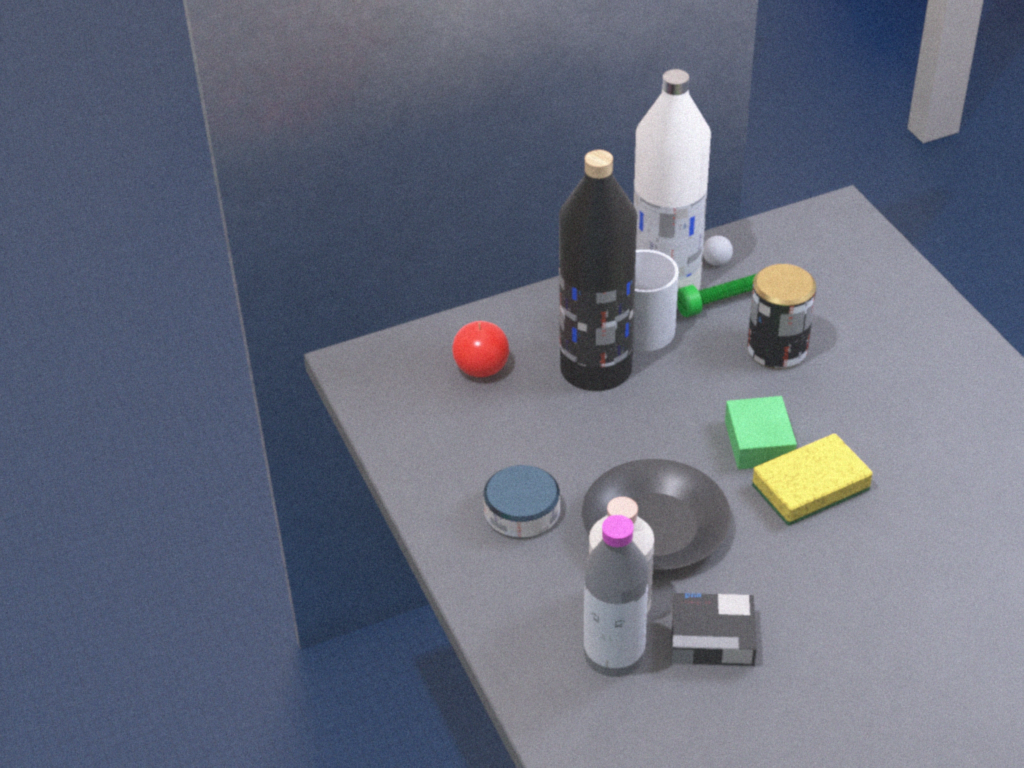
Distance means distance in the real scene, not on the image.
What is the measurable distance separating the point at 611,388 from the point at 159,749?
3.898 ft

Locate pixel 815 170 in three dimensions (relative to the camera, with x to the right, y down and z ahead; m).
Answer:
(0.691, -0.486, 3.914)

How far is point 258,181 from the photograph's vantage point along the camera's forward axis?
2295 millimetres

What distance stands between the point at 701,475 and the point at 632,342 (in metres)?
0.207

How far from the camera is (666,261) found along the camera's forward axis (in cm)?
209.3

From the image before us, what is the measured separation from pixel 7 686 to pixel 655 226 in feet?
4.916

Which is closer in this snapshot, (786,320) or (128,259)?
(786,320)

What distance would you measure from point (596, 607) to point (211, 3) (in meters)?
0.914

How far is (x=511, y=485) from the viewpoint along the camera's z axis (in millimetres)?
1904

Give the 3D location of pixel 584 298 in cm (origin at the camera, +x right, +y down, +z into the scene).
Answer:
(8.3, -9.8, 196.2)

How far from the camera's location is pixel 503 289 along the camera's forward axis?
261.1 centimetres

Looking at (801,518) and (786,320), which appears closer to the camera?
(801,518)

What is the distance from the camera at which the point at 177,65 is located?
429.2 centimetres

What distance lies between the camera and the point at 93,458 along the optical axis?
3.305 metres

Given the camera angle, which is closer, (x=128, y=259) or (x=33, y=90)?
(x=128, y=259)

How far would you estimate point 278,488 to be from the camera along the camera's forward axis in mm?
2683

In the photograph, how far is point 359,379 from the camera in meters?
2.085
